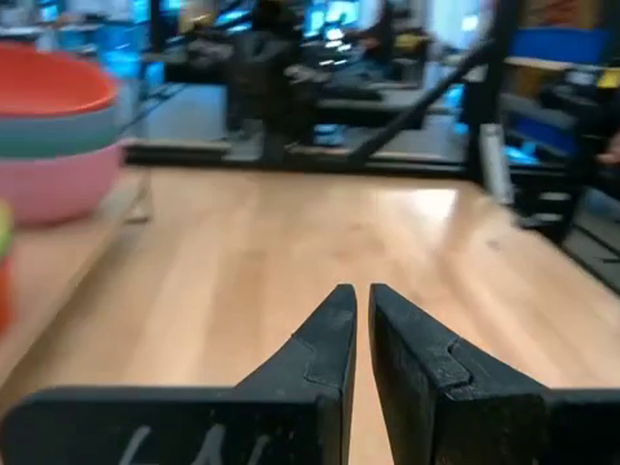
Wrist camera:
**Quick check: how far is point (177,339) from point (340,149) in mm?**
536

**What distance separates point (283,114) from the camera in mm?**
686

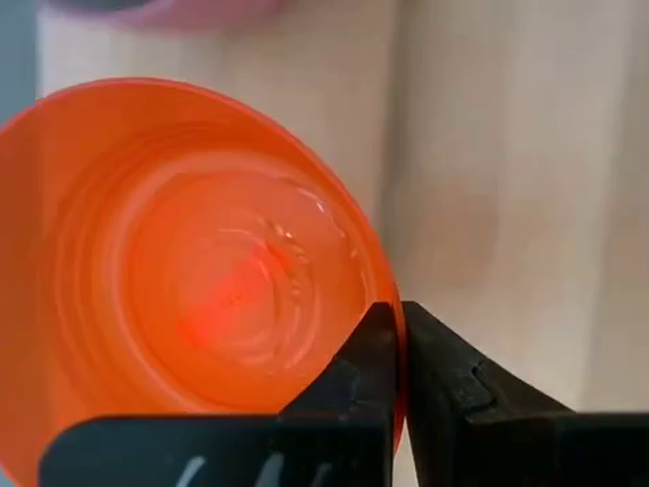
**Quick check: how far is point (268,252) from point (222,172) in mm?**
28

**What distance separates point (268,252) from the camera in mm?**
139

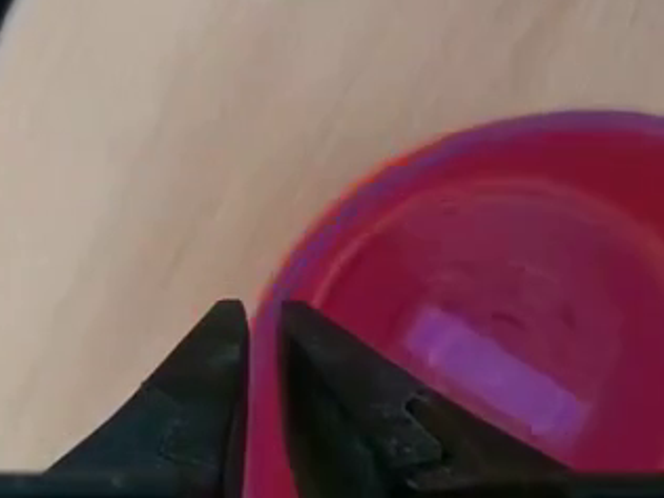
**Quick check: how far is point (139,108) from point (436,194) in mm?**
76

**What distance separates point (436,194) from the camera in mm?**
157

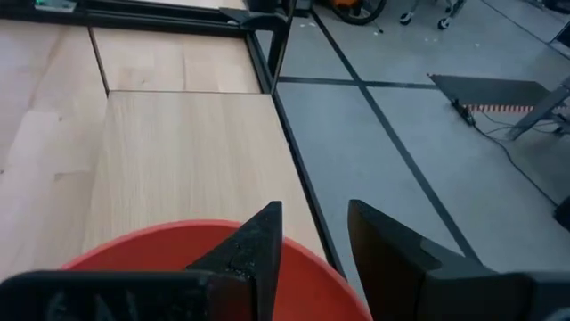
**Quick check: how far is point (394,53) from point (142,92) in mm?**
2747

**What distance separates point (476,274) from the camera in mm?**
55

